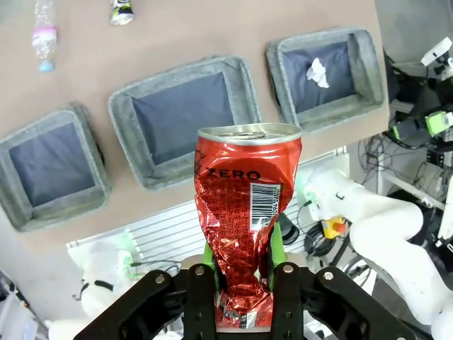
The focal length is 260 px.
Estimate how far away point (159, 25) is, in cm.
47.2
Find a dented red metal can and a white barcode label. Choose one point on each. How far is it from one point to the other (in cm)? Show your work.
Dented red metal can: at (244, 234), depth ≈ 11.7 cm
White barcode label: at (260, 205), depth ≈ 11.4 cm
Offset across the image ≈ 1.6 cm
Depth offset = 11.7 − 11.4 = 0.3 cm
Total distance = √(offset across the image² + depth offset²) = √(1.6² + 0.3²) = 1.6 cm
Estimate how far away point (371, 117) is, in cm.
70.3
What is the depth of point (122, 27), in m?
0.452
